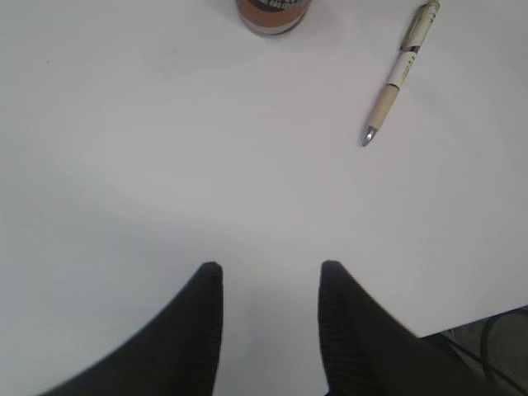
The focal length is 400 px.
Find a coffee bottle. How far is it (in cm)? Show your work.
Location: (274, 12)
Edge pixels: (241, 18), (303, 18)
Size in the image = 303 − 241 = 62 px
Real size ≈ 4.8 cm
Depth = focal length × real size / size in the image = 400 × 4.8 / 62 = 31.0 cm
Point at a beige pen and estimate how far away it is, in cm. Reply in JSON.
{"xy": [399, 73], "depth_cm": 33.5}
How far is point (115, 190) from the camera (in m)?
0.298
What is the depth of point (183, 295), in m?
0.096
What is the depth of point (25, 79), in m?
0.295
